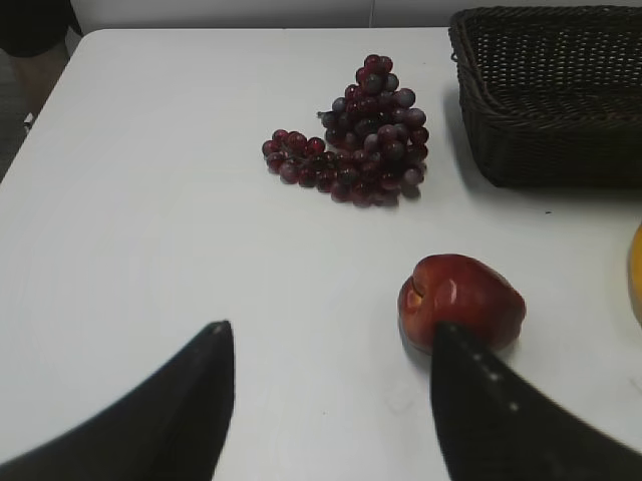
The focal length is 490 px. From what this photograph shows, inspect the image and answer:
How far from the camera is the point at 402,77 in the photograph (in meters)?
0.593

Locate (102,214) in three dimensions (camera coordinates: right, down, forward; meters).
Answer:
(-0.200, -0.011, 0.448)

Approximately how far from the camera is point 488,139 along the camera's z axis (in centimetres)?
42.9

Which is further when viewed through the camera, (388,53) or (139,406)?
(388,53)

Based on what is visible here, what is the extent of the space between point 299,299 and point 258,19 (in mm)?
455

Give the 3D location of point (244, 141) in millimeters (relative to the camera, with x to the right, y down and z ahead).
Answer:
(-84, -89, 516)

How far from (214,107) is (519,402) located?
52.2 cm

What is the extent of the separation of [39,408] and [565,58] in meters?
0.567

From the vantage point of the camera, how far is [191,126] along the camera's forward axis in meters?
0.532

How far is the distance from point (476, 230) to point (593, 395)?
0.510 ft

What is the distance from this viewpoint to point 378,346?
0.361 meters

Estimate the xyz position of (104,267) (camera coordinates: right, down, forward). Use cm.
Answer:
(-18.1, 3.3, 41.0)

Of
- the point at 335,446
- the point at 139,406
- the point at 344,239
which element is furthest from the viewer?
the point at 344,239

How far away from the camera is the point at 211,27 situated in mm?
686

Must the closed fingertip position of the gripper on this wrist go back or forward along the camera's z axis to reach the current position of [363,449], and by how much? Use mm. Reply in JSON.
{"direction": "forward", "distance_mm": 194}

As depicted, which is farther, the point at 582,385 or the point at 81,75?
the point at 81,75

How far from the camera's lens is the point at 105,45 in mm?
641

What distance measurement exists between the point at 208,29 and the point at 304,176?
327 millimetres

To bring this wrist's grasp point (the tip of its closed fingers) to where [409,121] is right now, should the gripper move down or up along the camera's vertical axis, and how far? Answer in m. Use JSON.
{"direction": "up", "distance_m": 0.128}

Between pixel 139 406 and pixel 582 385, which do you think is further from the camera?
pixel 582 385

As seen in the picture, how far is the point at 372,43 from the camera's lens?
2.110 feet

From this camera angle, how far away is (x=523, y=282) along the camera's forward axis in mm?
399

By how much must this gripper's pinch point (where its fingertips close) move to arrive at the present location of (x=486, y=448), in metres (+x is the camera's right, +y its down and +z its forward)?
(0.025, 0.005, -0.035)

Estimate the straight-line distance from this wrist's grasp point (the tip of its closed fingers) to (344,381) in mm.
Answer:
236

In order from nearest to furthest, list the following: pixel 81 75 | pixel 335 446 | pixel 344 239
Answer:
pixel 335 446 → pixel 344 239 → pixel 81 75

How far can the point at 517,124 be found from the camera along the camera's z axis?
39.7cm
